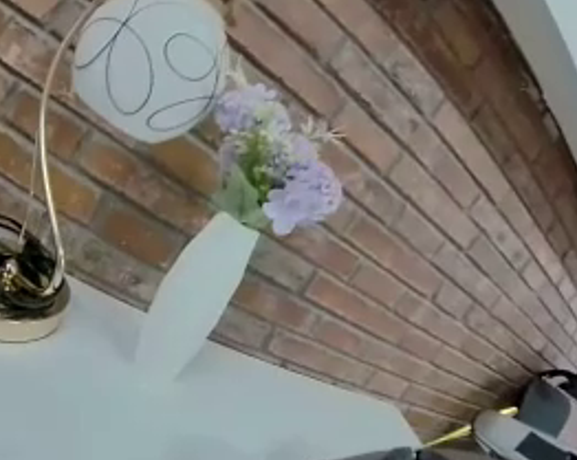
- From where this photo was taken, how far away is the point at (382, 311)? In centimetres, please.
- 59 centimeters
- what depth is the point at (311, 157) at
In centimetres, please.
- 32 centimeters
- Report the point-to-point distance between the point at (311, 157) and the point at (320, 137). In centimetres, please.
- 4 centimeters
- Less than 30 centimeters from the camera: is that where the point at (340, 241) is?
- no
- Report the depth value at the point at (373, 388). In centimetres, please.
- 65 centimeters
